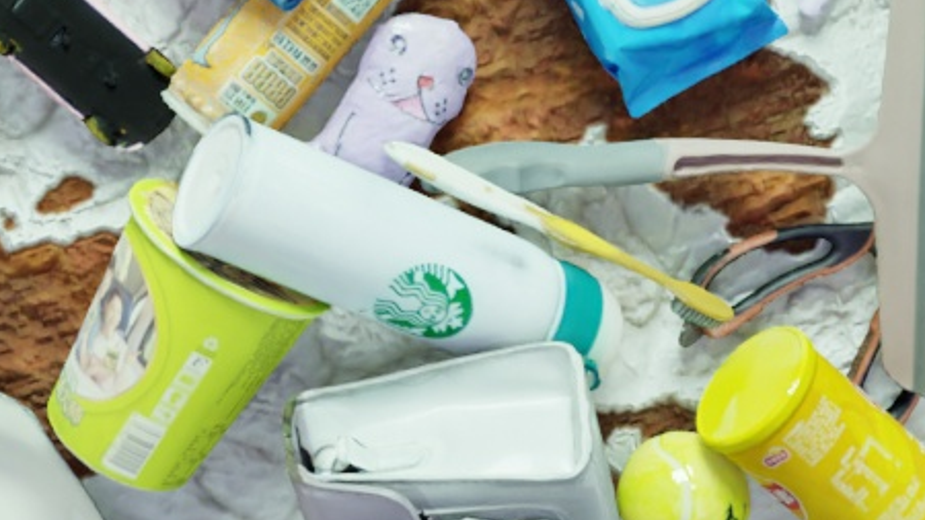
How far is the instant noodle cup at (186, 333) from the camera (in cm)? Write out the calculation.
Opposite edges: (243, 272), (86, 467)
Actual size across the line of sight ~ 12.2 cm
Size in pixels = sqrt((243 - 86)**2 + (467 - 272)**2) = 250 px
Focal length ~ 1890 px
Depth = focal length * actual size / size in pixels = 1890 * 12.2 / 250 = 92.2 cm
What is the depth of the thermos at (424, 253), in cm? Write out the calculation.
Opposite edges: (181, 171), (617, 346)
Actual size across the line of sight ~ 22.3 cm
Size in pixels = sqrt((617 - 181)**2 + (346 - 171)**2) = 470 px
Depth = focal length * actual size / size in pixels = 1890 * 22.3 / 470 = 89.7 cm
